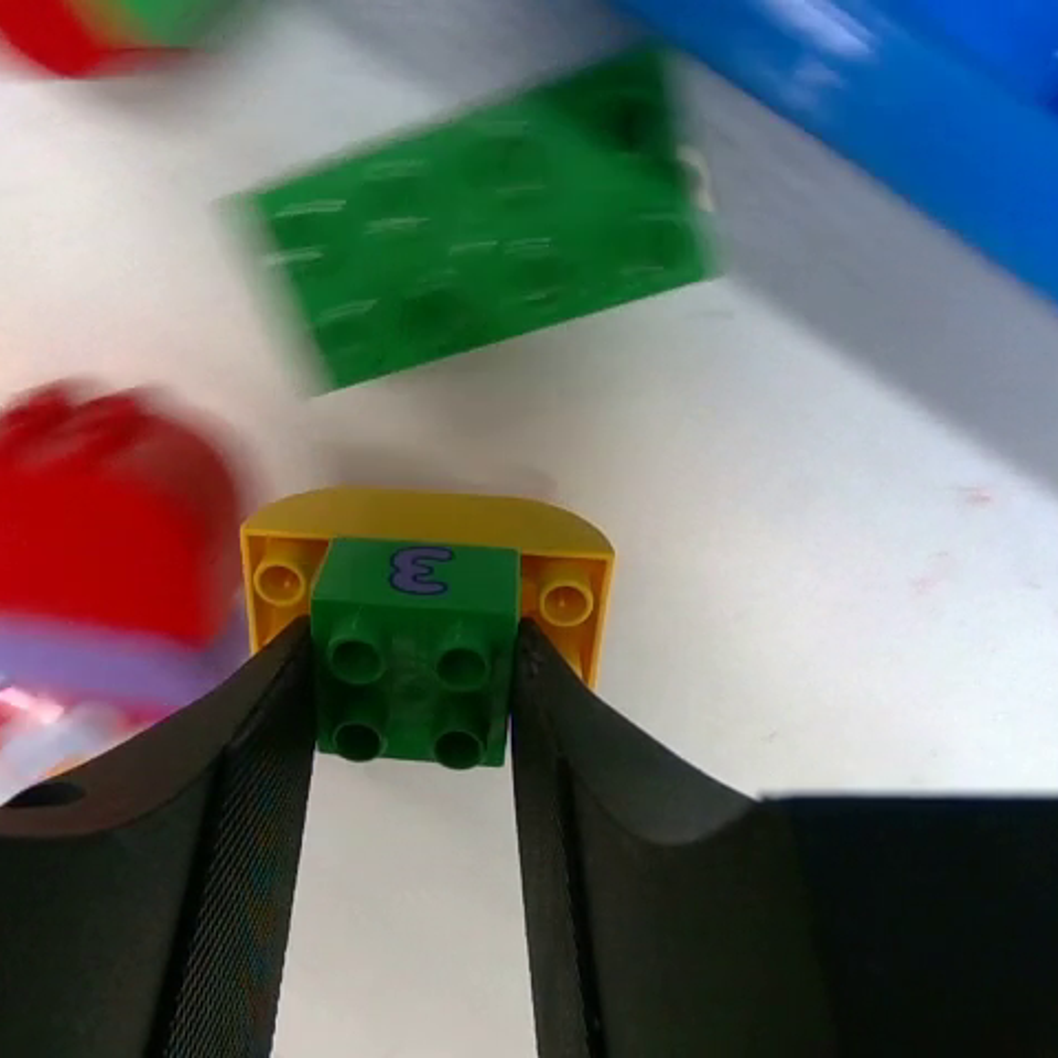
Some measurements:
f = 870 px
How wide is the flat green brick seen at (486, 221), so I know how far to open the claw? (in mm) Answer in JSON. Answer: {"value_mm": 30}
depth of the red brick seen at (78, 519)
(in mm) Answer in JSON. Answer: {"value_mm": 159}
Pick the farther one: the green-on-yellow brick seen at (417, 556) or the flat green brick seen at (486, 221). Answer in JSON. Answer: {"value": "green-on-yellow brick"}
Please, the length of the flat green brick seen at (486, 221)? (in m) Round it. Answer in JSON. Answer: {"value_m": 0.06}
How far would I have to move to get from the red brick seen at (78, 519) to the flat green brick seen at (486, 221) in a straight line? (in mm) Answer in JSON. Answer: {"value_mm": 94}
